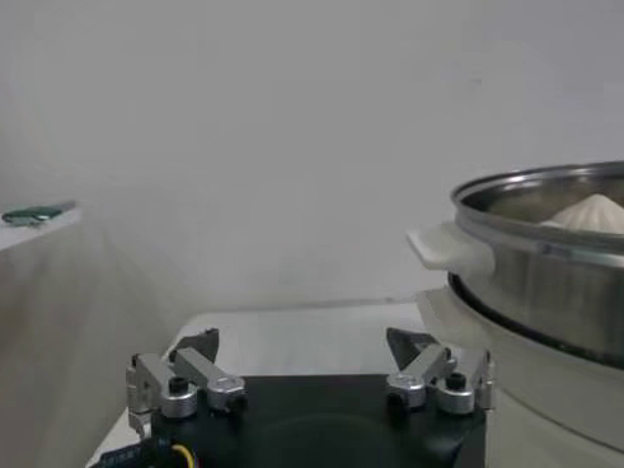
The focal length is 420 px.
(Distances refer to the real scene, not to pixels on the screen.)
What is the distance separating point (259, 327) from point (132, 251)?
0.259 meters

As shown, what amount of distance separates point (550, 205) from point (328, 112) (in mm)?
321

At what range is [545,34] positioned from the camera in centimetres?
57.8

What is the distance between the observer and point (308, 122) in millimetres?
624

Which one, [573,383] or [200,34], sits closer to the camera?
[573,383]

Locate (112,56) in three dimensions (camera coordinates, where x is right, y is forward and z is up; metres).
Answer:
(-0.303, 0.613, 0.269)

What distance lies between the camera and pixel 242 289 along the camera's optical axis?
69.7 cm

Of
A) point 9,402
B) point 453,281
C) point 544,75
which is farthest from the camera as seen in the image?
point 9,402

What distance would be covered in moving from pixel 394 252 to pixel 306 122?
24.2 cm

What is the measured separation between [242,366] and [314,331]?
126 millimetres

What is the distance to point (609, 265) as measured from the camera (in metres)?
0.222

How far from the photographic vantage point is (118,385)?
764mm

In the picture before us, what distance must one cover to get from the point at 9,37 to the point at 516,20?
0.743 metres

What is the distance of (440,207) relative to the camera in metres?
0.646

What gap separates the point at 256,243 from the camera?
26.60 inches

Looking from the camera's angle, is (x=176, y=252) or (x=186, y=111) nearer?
(x=186, y=111)

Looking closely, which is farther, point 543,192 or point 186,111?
point 186,111

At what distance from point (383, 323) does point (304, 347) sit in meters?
0.127

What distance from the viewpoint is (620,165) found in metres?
0.431

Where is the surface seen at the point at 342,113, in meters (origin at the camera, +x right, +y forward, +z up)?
(0.044, 0.619, 0.176)

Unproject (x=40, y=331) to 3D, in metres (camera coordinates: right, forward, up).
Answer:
(-0.511, 0.742, -0.182)

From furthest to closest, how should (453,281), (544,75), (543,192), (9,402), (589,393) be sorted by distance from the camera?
(9,402) → (544,75) → (543,192) → (453,281) → (589,393)

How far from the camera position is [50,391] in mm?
776
